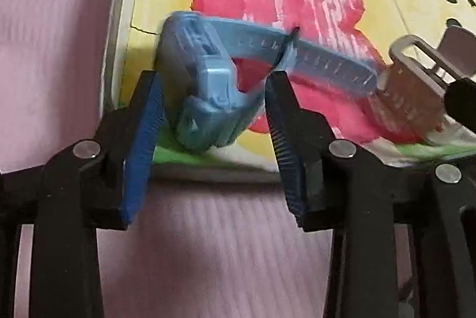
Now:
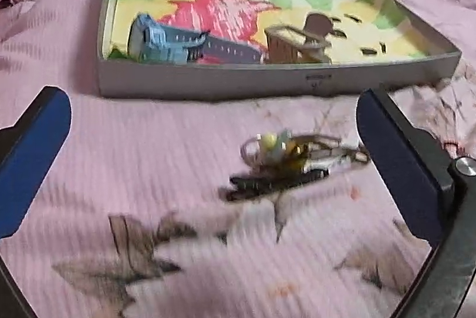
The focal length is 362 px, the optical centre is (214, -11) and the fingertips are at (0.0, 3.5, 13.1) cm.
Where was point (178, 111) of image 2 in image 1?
[246, 237]
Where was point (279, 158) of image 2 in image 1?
out of view
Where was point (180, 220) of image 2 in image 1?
out of view
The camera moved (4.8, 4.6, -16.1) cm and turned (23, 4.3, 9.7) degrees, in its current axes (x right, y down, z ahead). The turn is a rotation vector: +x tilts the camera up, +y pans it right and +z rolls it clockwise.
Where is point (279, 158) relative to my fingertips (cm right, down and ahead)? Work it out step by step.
Same point in image 1: out of view, so can't triangulate
Depth by eye ≈ 17.9 cm
Right of the camera ≈ 3.5 cm
Down from the camera ≈ 9.1 cm
From the fingertips = (right, down, depth) − fingertips = (3.5, 9.1, 17.9) − (0.0, 3.5, 13.1) = (3.5, 5.6, 4.8) cm
Between the fingers? no
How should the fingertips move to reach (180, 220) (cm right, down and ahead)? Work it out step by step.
Same point in image 1: out of view, so can't triangulate
Depth by eye ≈ 13.3 cm
Right of the camera ≈ -1.5 cm
Down from the camera ≈ 10.0 cm
From the fingertips = (right, down, depth) − fingertips = (-1.5, 10.0, 13.3) − (0.0, 3.5, 13.1) = (-1.5, 6.5, 0.2) cm
Between the fingers? no
